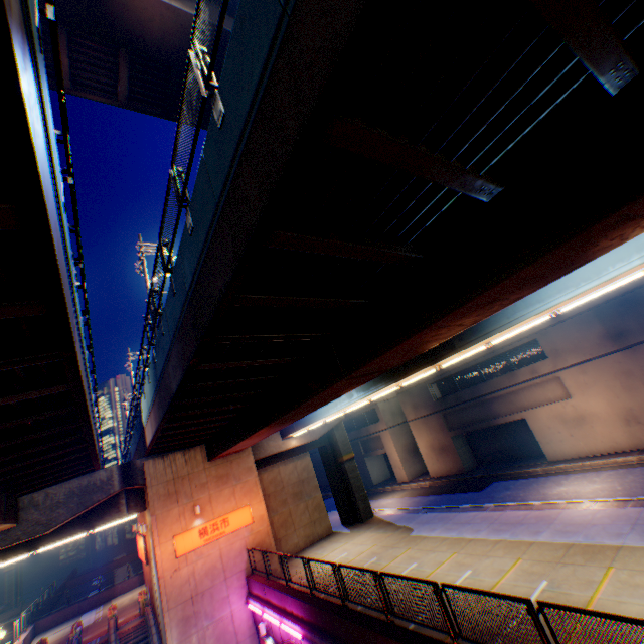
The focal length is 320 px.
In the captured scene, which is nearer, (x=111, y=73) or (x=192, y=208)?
(x=192, y=208)

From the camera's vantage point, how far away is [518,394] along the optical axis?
2561 centimetres

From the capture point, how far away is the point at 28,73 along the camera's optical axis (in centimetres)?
263

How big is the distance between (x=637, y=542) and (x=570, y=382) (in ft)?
45.9

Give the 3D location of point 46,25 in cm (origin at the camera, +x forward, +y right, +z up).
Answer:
(1283, -1096, 1181)

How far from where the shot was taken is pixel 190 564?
1783cm

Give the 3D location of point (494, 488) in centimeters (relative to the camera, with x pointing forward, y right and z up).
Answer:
(2273, 1218, -1176)

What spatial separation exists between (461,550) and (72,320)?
1735cm

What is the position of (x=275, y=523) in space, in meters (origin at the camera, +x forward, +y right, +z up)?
(23.48, -3.41, -14.71)

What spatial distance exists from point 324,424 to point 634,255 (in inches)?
876

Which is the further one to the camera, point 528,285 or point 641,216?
point 528,285

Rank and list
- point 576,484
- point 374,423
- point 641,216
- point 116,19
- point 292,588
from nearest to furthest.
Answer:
point 641,216 < point 116,19 < point 292,588 < point 576,484 < point 374,423

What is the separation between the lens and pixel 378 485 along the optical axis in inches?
1507

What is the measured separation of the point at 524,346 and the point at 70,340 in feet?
94.6

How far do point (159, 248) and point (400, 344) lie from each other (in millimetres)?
7154

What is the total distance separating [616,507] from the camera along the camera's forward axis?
13891 millimetres

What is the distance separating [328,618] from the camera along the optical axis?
1162cm

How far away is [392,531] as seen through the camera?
20203mm

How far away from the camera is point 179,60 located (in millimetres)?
13859

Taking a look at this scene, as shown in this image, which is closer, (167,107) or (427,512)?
(167,107)

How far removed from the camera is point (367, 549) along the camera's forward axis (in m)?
18.7

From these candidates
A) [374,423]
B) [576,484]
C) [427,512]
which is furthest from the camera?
[374,423]

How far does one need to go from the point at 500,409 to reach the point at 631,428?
811cm
